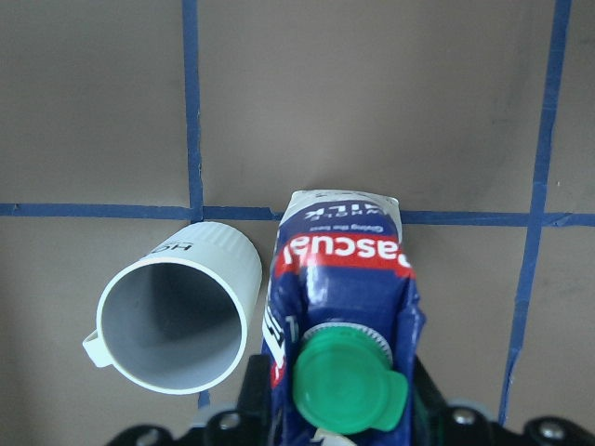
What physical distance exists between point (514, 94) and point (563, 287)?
0.15m

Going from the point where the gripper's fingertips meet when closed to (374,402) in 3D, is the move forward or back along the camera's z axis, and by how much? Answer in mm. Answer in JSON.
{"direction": "back", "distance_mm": 34}

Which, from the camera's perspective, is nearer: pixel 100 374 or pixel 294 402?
pixel 294 402

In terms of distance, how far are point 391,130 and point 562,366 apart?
228 mm

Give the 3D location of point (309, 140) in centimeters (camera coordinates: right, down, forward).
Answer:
(0.7, -5.8, 30.6)

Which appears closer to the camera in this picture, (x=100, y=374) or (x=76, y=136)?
(x=76, y=136)

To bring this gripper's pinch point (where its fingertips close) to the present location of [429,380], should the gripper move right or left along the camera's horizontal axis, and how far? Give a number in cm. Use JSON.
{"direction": "right", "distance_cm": 2.9}

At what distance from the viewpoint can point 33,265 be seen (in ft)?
1.12

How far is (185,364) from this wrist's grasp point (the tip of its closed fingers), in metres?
0.14

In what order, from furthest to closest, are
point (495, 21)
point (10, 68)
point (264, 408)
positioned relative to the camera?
point (10, 68)
point (495, 21)
point (264, 408)

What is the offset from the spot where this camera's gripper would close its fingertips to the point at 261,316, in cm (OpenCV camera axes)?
(-4.1, 1.6, 18.1)

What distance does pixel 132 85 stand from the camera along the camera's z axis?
0.995 ft

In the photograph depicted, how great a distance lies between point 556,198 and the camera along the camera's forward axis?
0.30m

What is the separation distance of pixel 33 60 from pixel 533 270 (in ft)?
1.28

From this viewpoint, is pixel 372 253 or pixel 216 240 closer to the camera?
pixel 372 253

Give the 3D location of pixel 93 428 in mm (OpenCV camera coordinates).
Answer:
(-179, 179, 373)

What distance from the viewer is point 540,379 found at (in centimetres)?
33.9

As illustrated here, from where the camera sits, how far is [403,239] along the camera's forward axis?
31.9 cm

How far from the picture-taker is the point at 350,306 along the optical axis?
13.8cm

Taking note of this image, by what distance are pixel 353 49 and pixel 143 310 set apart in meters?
0.22

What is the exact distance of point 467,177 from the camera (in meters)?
0.30

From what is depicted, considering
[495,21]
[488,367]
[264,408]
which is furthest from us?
[488,367]

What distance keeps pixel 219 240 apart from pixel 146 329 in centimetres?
7.5

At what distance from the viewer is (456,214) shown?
0.31 metres

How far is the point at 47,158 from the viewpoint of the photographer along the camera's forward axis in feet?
1.05

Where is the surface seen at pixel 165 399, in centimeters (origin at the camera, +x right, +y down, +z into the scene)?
(-11.2, 14.8, 36.3)

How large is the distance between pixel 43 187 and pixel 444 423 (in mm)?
324
